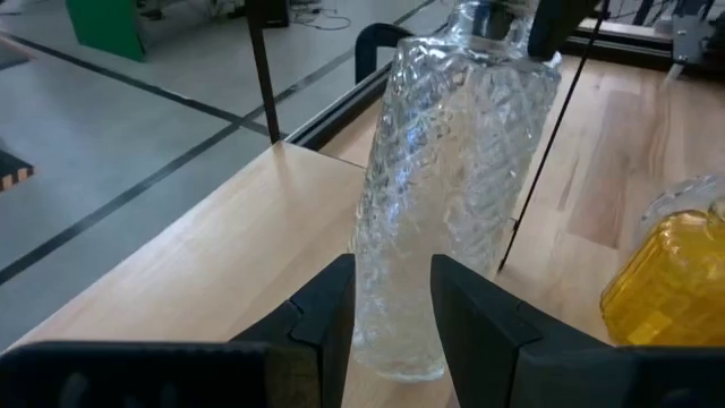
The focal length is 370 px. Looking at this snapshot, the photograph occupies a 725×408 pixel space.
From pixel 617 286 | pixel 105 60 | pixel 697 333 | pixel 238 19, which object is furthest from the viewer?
pixel 238 19

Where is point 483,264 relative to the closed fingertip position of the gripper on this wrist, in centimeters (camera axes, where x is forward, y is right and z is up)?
(1.5, 3.0, 0.0)

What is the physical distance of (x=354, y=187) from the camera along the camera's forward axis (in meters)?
0.263

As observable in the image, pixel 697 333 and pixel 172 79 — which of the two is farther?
pixel 172 79

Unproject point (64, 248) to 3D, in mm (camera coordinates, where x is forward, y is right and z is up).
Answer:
(1400, -1159, -160)

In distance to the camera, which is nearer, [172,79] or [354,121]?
[354,121]

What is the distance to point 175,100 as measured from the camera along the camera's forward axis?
223.4cm

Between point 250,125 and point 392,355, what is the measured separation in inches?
80.76

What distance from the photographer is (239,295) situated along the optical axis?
0.200 m

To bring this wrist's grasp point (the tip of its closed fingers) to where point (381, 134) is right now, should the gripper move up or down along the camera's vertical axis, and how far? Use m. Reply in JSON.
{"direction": "up", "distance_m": 0.043}

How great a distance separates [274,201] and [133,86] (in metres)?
2.694

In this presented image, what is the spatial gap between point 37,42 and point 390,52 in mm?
3793

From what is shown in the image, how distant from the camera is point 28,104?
2.224m

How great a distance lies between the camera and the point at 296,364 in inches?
1.68

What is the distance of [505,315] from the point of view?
0.225 feet

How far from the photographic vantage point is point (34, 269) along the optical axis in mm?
1331

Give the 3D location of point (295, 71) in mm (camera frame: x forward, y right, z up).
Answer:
(2499, -475, 923)

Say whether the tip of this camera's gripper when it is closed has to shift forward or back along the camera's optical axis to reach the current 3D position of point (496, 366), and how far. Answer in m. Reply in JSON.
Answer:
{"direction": "back", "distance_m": 0.043}

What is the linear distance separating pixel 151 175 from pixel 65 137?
0.698m

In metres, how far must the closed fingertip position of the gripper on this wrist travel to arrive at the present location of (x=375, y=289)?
0.022

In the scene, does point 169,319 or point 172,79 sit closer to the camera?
point 169,319

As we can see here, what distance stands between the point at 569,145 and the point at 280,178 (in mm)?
295

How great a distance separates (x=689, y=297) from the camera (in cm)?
17.5

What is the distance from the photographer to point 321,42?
2.890 metres

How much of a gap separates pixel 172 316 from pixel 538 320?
0.606ft

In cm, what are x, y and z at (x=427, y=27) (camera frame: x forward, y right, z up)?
(312.1, 53.7, 153.3)

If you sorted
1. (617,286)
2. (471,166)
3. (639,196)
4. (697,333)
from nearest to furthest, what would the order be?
(471,166) → (697,333) → (617,286) → (639,196)
